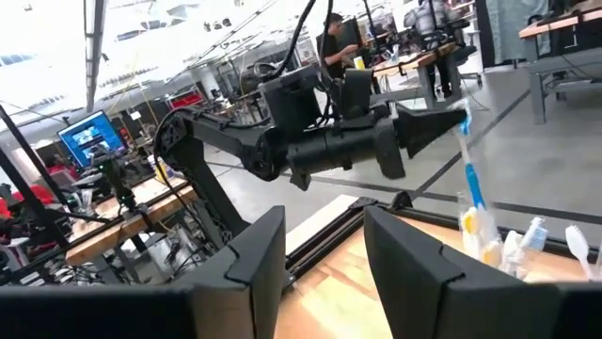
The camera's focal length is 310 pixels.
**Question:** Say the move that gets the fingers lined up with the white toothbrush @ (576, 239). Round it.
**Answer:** 11 inches right; 5 inches down.

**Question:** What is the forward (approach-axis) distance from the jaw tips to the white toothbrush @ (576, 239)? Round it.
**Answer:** 7 inches.

